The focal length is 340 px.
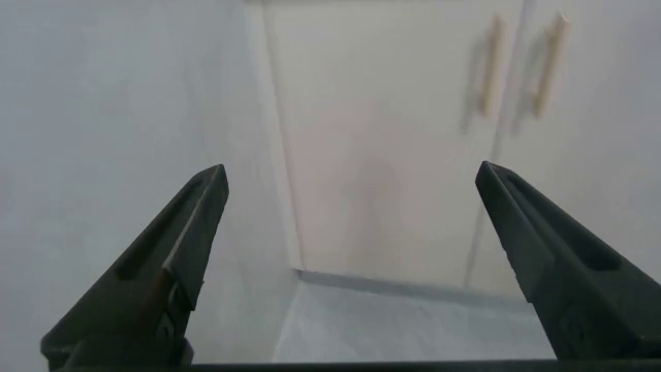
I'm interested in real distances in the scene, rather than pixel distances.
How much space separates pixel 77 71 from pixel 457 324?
0.917m

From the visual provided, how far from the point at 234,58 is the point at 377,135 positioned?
290mm

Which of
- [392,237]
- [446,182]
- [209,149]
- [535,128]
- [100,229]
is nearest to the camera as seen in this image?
[100,229]

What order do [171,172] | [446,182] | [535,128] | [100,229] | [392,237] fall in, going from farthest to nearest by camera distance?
[392,237] → [446,182] → [535,128] → [171,172] → [100,229]

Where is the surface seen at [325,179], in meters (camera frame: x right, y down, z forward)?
(-0.006, -0.020, 0.730)

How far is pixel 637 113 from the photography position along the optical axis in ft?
1.778

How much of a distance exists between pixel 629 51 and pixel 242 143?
0.624 metres

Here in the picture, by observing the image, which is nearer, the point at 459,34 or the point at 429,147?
the point at 459,34

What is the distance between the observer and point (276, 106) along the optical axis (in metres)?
0.667

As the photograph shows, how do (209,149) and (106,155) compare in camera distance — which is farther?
(209,149)

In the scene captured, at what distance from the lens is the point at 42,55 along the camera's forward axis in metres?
0.268

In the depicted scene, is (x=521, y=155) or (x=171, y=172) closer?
(x=171, y=172)

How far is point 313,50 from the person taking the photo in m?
0.593

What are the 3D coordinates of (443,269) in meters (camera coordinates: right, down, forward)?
(0.272, 0.191, 0.795)

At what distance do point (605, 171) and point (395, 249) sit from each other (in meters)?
0.433

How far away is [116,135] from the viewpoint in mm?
339

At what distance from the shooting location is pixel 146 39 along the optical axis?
37.1cm

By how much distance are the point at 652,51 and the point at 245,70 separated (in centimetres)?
63.4

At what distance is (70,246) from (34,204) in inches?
2.00

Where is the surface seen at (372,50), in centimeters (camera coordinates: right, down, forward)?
(7.4, -23.6, 57.2)

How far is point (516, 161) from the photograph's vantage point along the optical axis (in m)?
0.623

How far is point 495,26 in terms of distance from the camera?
1.693 ft

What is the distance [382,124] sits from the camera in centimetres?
63.8
